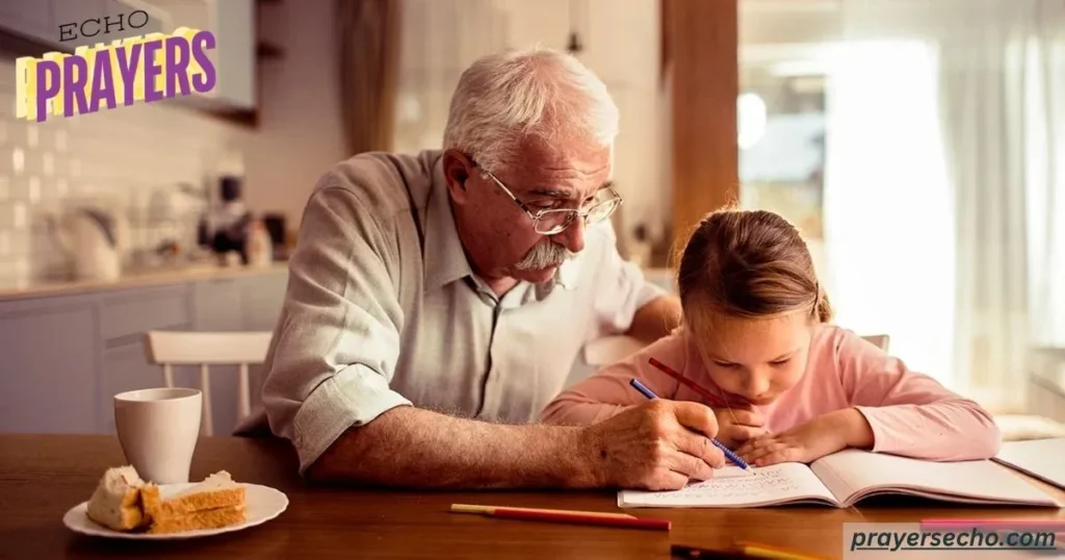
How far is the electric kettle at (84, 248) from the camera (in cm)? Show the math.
Endpoints: (88, 206), (88, 281)
Physical size ≈ 25.9 cm
Size in pixels = 281 − 206 = 75 px
Focal length ≈ 950 px
Depth = focal length × physical size / size in pixels = 950 × 25.9 / 75 = 328.1 cm
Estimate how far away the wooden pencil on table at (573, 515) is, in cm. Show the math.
Endpoints: (449, 508), (670, 524)
Physical size ≈ 23.2 cm
Size in pixels = √((670 − 449)² + (524 − 508)²) = 222 px
Depth = focal length × physical size / size in pixels = 950 × 23.2 / 222 = 99.3 cm
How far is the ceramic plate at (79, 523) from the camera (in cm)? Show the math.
Endpoints: (63, 523), (288, 500)
Physical size ≈ 23.9 cm
Size in pixels = √((288 − 63)² + (523 − 500)²) = 226 px
Depth = focal length × physical size / size in pixels = 950 × 23.9 / 226 = 100.5 cm
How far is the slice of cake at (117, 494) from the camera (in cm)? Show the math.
Endpoints: (89, 500), (157, 500)
Physical size ≈ 6.8 cm
Size in pixels = 157 − 89 = 68 px
Depth = focal length × physical size / size in pixels = 950 × 6.8 / 68 = 95.0 cm
